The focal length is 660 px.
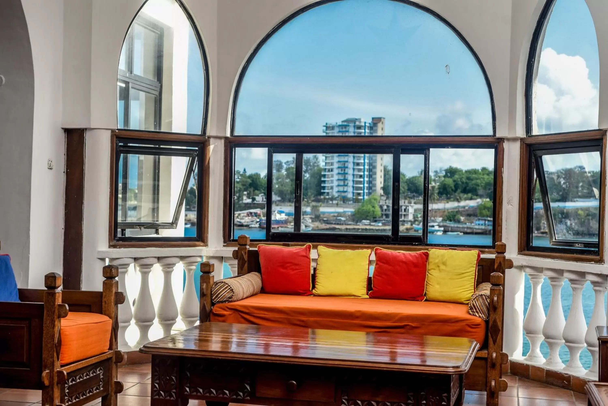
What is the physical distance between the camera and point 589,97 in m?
5.02

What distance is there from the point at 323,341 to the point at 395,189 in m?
2.38

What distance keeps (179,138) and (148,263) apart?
1106 millimetres

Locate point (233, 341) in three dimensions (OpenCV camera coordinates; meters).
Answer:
(-0.39, 0.77, 3.67)

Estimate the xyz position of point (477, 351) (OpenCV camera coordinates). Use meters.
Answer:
(1.14, 0.97, 4.34)

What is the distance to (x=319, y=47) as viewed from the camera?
5965 mm

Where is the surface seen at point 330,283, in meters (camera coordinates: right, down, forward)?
(0.21, 0.64, 5.29)

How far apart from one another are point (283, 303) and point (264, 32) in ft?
8.15

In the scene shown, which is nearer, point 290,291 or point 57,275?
point 57,275

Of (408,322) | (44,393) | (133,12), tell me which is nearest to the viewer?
(44,393)

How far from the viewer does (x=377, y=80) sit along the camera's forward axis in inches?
231

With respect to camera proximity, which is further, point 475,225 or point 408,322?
point 475,225

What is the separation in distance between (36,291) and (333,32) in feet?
10.9

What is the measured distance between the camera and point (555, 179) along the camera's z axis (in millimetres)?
5301

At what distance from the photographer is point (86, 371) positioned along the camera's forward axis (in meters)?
3.95

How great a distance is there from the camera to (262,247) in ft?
17.9

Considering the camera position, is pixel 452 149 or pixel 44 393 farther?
pixel 452 149

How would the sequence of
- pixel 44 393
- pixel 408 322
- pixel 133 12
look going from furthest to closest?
pixel 133 12 → pixel 408 322 → pixel 44 393

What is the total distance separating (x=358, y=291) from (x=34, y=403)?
2450mm

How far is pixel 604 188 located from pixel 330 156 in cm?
229

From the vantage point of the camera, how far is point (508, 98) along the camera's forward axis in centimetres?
552

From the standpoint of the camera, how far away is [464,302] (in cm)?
496

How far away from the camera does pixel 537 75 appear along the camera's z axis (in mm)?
5426
